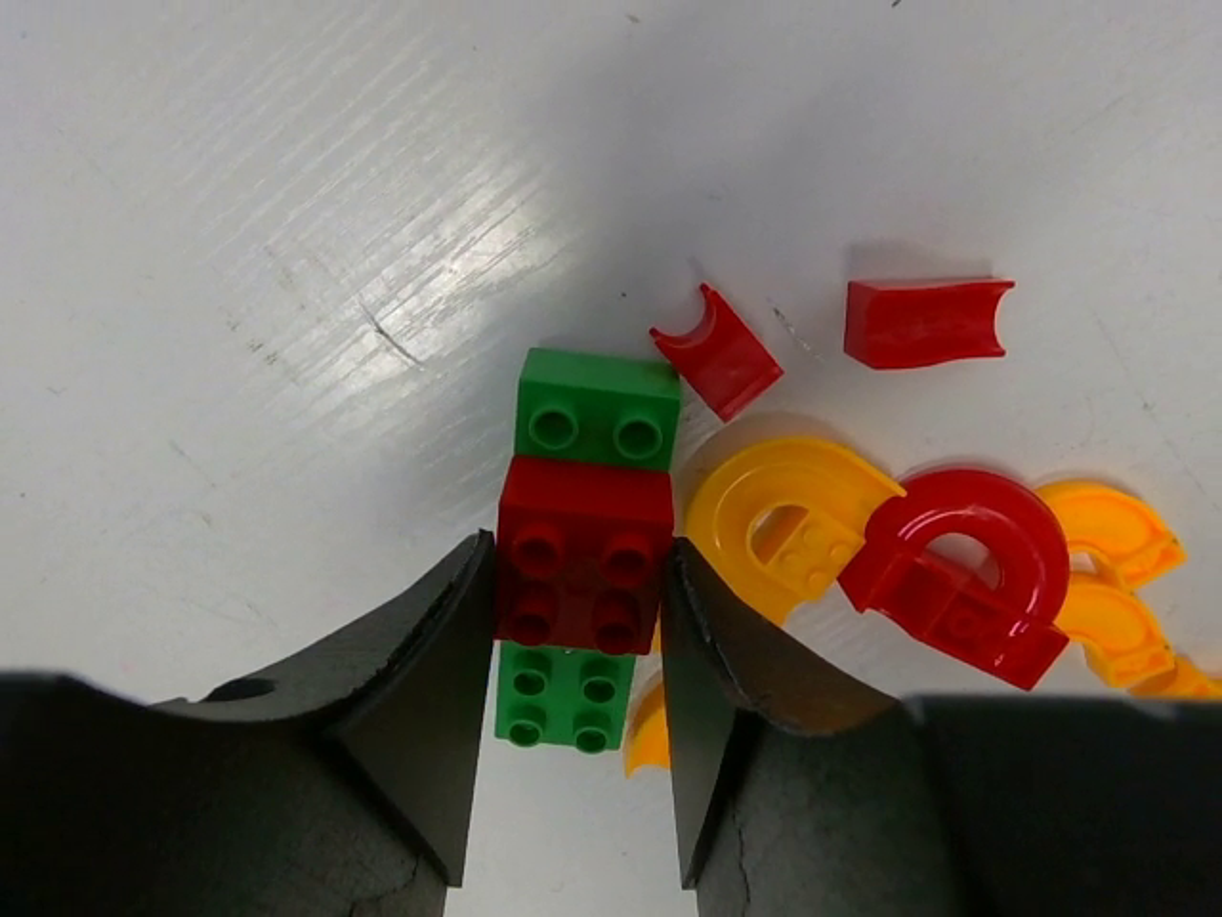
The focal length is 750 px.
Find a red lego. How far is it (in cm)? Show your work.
Position in the image: (722, 362)
Endpoints: (685, 378), (745, 327)
Span in pixels = √((745 - 685)² + (378 - 327)²) = 79 px
True span ≈ 1.6 cm
Depth = focal length · true span / span in pixels = 750 · 1.6 / 79 = 15.2 cm
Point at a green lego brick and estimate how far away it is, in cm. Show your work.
Position in the image: (592, 409)
Endpoints: (519, 400), (676, 418)
Span in pixels = √((676 - 519)² + (418 - 400)²) = 158 px
True span ≈ 3.0 cm
Depth = focal length · true span / span in pixels = 750 · 3.0 / 158 = 14.2 cm
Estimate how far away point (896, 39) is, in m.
0.143
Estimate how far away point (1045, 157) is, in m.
0.151
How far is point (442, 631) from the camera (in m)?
0.095
